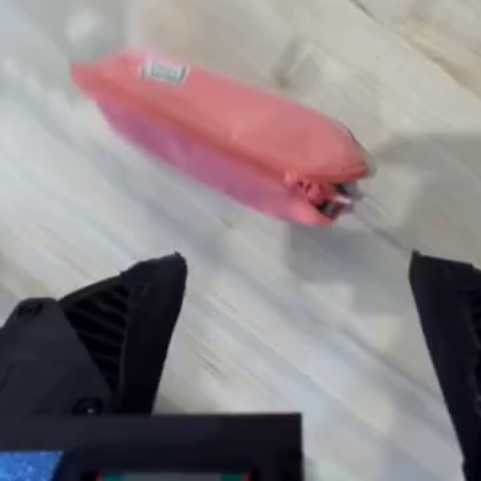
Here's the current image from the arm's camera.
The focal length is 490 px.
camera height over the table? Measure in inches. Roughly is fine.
about 17 in
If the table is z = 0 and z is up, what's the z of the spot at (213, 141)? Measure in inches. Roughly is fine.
about 3 in
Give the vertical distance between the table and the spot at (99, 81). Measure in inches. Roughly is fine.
about 3 in
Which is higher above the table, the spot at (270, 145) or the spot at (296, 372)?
the spot at (270, 145)
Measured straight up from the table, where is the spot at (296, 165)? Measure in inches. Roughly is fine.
about 3 in
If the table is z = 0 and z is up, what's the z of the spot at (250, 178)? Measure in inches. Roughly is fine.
about 3 in
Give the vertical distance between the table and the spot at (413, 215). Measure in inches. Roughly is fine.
about 0 in
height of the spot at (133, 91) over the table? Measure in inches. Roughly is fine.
about 3 in
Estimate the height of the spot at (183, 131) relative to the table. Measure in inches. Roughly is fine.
about 3 in
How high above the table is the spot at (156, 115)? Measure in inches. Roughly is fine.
about 3 in
